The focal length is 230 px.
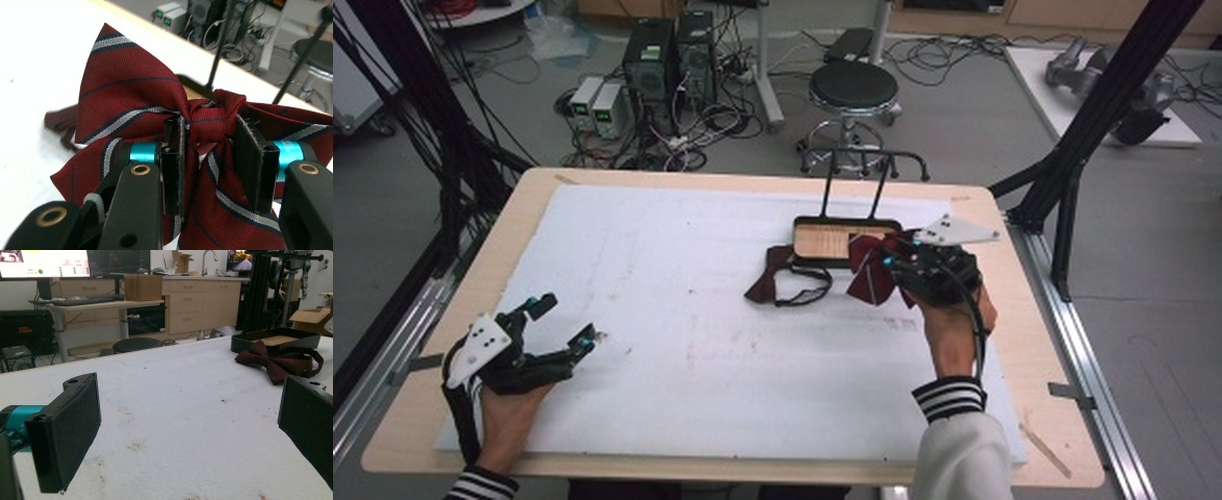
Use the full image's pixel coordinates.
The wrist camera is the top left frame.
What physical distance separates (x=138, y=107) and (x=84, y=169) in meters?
0.04

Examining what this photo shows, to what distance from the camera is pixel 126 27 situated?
0.46 meters

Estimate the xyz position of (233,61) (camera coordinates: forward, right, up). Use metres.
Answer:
(1.573, 0.480, 0.456)

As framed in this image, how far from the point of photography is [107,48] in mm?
105

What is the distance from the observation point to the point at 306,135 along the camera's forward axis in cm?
8.9

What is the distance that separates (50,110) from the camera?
30.4 centimetres

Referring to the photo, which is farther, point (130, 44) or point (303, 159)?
point (130, 44)

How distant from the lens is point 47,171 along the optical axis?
24.9cm

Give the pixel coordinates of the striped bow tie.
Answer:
(137, 104)

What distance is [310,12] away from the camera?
142.9cm

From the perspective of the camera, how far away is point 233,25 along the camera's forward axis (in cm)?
156.4

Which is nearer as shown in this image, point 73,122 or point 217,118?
point 217,118

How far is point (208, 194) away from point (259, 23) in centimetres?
224.1

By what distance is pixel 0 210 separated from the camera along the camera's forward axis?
0.22 m

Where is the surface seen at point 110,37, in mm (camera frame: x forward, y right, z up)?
(104, -25, 40)

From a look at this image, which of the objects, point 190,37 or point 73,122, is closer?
point 73,122

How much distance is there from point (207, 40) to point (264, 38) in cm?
57.1

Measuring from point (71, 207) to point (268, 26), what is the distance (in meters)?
2.25
